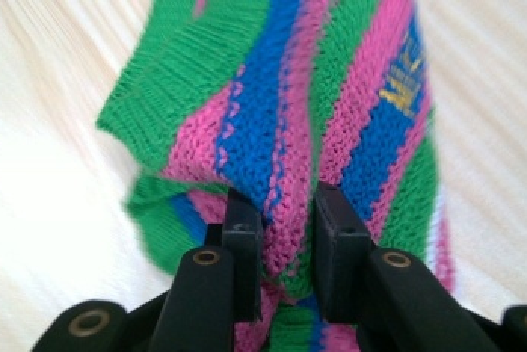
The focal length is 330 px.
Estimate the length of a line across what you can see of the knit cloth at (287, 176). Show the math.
True span: about 12.3 cm
Endpoints: (130, 196), (436, 158)
Apparent span = sqrt((436 - 130)^2 + (196 - 158)^2) = 308 px
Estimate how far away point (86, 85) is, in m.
0.152
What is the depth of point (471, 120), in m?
0.146
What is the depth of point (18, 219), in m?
0.141
